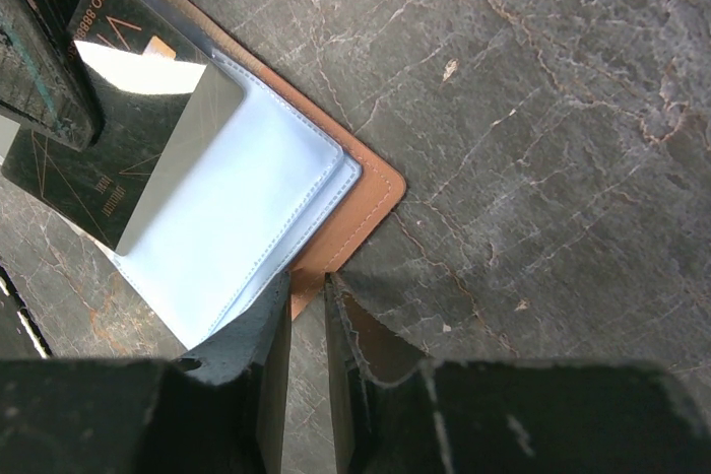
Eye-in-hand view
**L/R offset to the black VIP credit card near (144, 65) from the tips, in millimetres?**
Should be 52 mm left.

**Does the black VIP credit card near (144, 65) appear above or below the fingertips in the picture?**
In the picture, the black VIP credit card near (144, 65) is above the fingertips.

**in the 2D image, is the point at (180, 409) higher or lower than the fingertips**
The point at (180, 409) is lower in the 2D image.

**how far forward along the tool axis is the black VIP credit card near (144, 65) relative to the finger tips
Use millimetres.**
Approx. 48 mm.

